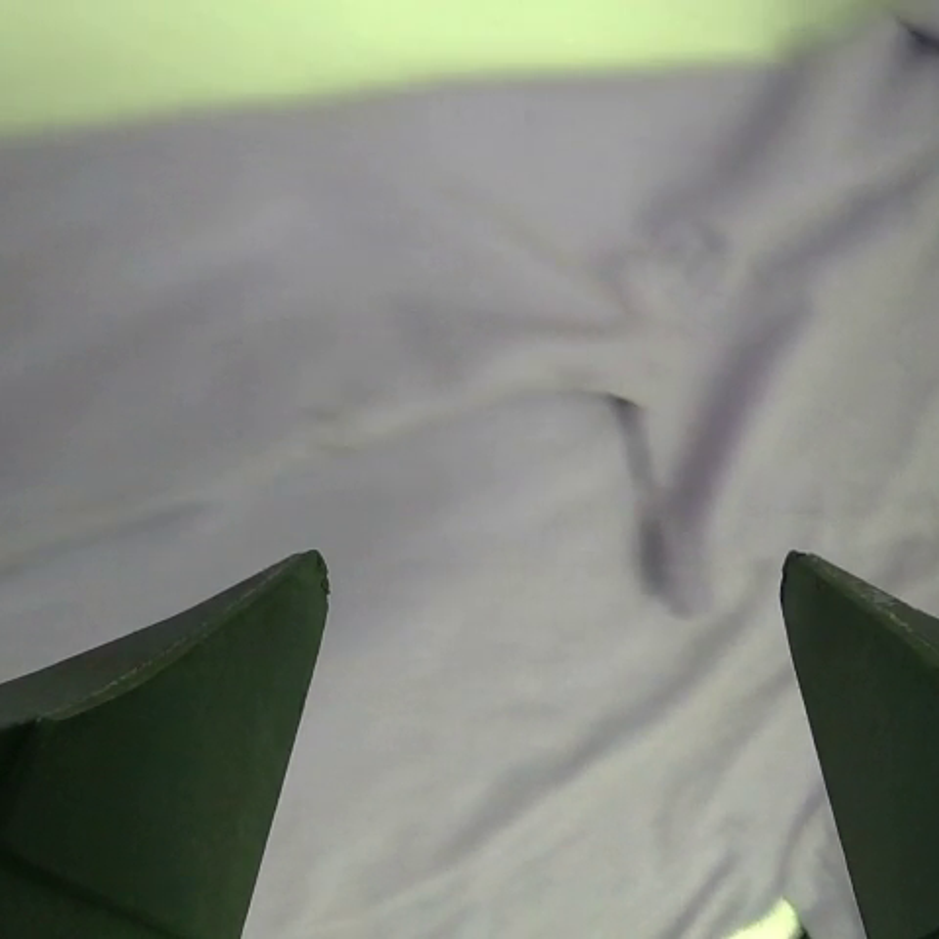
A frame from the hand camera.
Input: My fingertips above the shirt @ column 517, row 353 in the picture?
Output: no
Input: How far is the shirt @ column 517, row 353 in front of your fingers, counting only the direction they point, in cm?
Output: 9.8 centimetres
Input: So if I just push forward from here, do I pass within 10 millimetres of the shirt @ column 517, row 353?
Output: no
